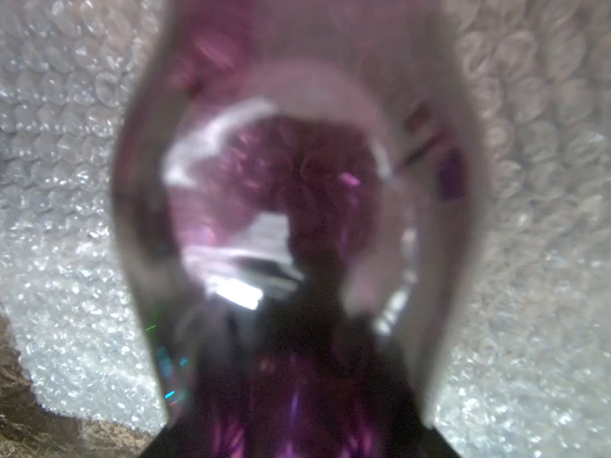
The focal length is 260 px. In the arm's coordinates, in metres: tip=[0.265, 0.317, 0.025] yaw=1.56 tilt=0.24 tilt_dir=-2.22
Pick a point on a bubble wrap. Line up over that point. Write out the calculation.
Bubble wrap: pixel (556, 384)
Going straight down, the gripper lands at: (306, 346)
Gap right in the image ≈ 0.091 m
Gap up in the image ≈ -0.001 m
Image right, in the arm's axes = (cos(yaw), sin(yaw)) = (cos(1.56), sin(1.56)) = (0.011, 1.000)
Image up, in the arm's axes = (-sin(yaw), cos(yaw)) = (-1.000, 0.011)
Move = gap right × image right + gap up × image up = 0.091 × (0.011, 1.000) + (-0.001) × (-1.000, 0.011) = (0.002, 0.091) m
Target = tip + move = (0.265, 0.317) + (0.002, 0.091) = (0.267, 0.408) m
Length of the move = √(0.002² + 0.091²) = 0.091 m
Already lined up (within 0.02 m)? 0.091 ≥ 0.02, so no
